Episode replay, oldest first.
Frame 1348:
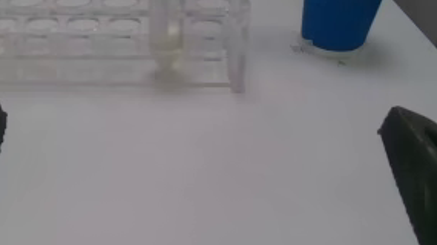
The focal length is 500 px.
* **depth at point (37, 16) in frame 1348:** 370 millimeters.
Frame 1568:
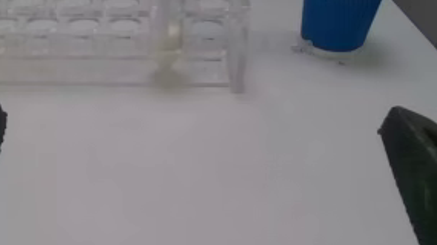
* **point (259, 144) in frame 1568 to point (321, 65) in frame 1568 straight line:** 136 millimeters.
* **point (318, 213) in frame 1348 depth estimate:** 318 millimeters.
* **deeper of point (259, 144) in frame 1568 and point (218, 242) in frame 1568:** Point (259, 144) in frame 1568.
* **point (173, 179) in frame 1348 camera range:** 329 millimeters.
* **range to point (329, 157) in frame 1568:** 362 millimeters.
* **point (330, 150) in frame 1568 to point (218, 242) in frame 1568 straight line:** 121 millimeters.
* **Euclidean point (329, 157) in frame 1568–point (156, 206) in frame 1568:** 130 millimeters.
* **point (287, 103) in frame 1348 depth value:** 412 millimeters.
